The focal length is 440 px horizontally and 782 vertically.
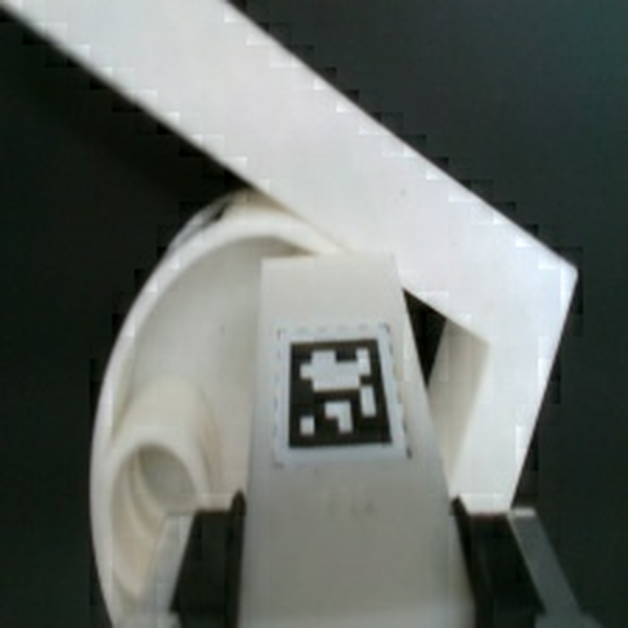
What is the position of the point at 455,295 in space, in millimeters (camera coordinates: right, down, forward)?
(38, -2, 124)

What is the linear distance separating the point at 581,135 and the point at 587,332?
0.041 m

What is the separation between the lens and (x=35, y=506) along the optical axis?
0.513ft

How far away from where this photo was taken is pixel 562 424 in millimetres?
168

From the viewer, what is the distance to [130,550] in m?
0.139

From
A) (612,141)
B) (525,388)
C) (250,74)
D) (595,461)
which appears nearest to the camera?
(250,74)

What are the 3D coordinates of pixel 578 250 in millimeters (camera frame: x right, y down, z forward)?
(92, -12, 157)

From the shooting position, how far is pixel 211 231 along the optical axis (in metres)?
0.118

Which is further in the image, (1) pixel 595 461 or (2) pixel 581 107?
(1) pixel 595 461

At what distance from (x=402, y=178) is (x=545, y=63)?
6.4cm

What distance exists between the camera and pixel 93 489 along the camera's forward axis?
12.7 centimetres

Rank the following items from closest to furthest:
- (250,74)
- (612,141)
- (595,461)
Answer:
(250,74)
(612,141)
(595,461)

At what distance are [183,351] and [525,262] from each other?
10.4cm

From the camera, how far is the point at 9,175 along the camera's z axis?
138 millimetres

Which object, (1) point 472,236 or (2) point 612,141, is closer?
(1) point 472,236

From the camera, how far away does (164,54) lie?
107 millimetres

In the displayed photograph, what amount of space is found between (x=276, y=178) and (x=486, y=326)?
0.210 feet

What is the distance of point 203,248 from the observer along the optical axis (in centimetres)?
11.9

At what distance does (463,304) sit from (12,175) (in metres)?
0.139

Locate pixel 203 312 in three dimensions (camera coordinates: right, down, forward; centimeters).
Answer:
(-3.6, 0.1, 14.0)

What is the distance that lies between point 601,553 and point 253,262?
6.10 inches

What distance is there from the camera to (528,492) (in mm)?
172

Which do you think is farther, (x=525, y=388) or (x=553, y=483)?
(x=553, y=483)
